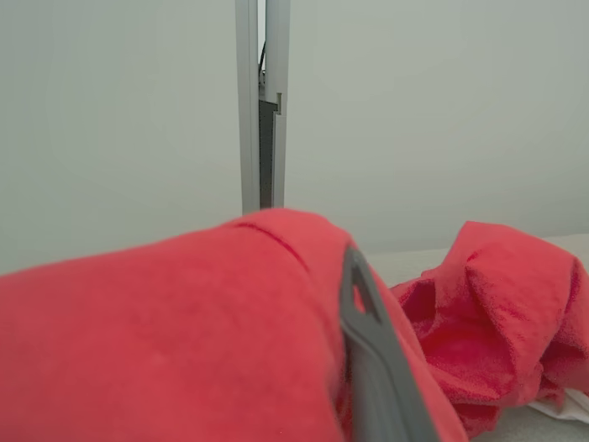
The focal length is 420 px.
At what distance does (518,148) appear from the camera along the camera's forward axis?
2.691 feet

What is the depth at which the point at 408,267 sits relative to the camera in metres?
0.451

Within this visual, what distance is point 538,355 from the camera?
0.193 m

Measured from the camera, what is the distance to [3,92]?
573 millimetres

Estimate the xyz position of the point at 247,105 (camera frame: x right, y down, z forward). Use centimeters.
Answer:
(-7.2, -18.0, 65.8)

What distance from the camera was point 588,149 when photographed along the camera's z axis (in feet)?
2.856

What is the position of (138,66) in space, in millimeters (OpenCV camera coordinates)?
(-215, -214, 601)

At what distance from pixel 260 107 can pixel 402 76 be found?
249 millimetres

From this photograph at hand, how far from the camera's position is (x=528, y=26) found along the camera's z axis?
713 mm

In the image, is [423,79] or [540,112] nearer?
[423,79]

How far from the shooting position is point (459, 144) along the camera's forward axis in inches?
30.73

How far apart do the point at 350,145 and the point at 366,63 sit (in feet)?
0.450

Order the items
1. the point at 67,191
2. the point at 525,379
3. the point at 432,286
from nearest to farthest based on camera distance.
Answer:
1. the point at 525,379
2. the point at 432,286
3. the point at 67,191

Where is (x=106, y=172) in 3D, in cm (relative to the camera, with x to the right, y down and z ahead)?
(-27.9, -7.2, 64.6)

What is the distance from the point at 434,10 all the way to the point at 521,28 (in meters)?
0.187

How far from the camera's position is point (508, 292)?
0.206m

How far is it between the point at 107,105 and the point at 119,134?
0.042 m

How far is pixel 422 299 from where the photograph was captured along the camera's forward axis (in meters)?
0.271

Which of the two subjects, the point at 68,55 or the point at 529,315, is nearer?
the point at 529,315

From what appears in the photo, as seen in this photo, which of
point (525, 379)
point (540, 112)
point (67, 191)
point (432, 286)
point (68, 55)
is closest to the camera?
point (525, 379)

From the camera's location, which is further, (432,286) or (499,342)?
(432,286)

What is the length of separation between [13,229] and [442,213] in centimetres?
75.2

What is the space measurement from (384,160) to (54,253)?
567mm
